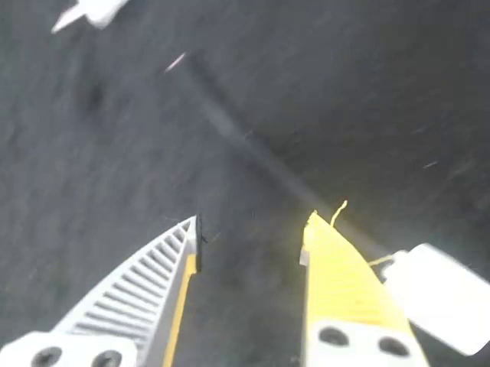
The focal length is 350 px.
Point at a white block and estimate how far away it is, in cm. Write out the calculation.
Pixel: (448, 302)
Edge pixels: (420, 328), (463, 265)
Span in pixels = √((463 − 420)² + (328 − 265)²) = 76 px
Physical span ≈ 3.6 cm
Depth = focal length × physical span ÷ span in pixels = 350 × 3.6 ÷ 76 = 16.6 cm
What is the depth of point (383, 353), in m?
0.072
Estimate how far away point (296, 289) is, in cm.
16.8
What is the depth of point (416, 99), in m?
0.144
